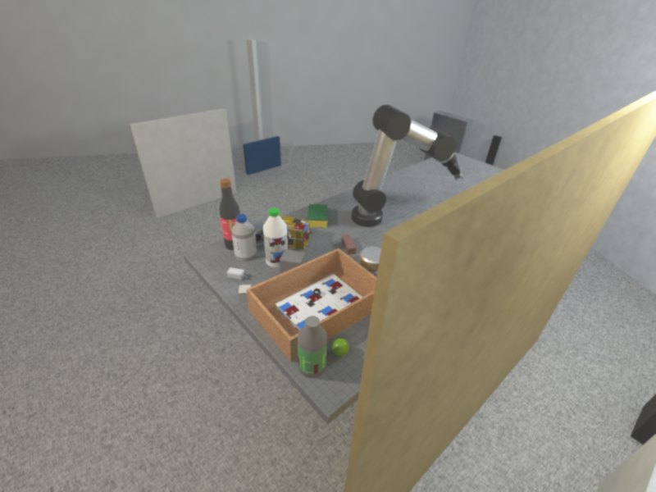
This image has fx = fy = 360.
Query: How much farther from the camera is the spot at pixel (576,276) than the can at (370,257)? In feet, please. A rough figure will do.
Result: 4 feet
Query: how much further back is the spot at pixel (520,402) compared to the bottle at (228,212)
In feet, please. A rough figure will do.
Result: 2 feet
Query: What's the camera's distance to the spot at pixel (13,334)? In feet, please. A rough figure will do.
Result: 6 feet
